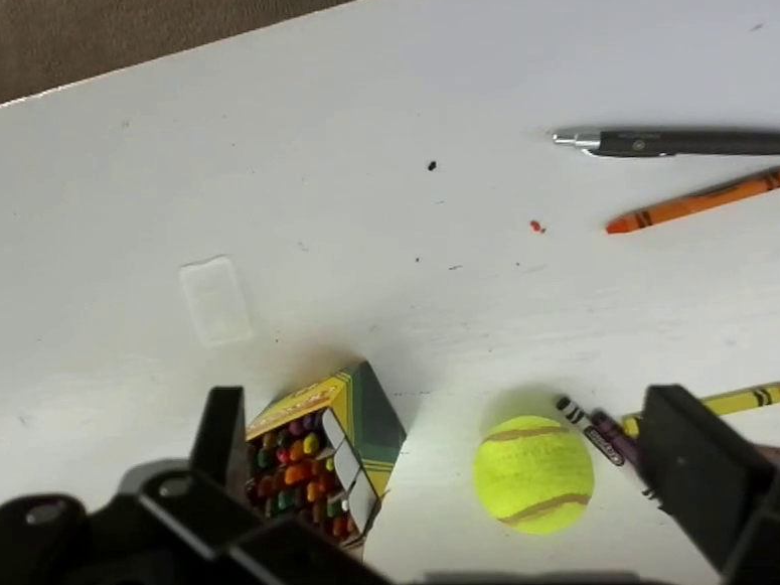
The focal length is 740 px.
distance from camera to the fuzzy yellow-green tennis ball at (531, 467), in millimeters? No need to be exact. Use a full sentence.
The image puts the fuzzy yellow-green tennis ball at (531, 467) at a depth of 397 mm.
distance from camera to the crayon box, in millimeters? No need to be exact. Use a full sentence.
The image puts the crayon box at a depth of 371 mm.
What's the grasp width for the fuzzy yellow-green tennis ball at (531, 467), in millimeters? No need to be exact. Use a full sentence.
Width-wise, the fuzzy yellow-green tennis ball at (531, 467) comes in at 62 mm.
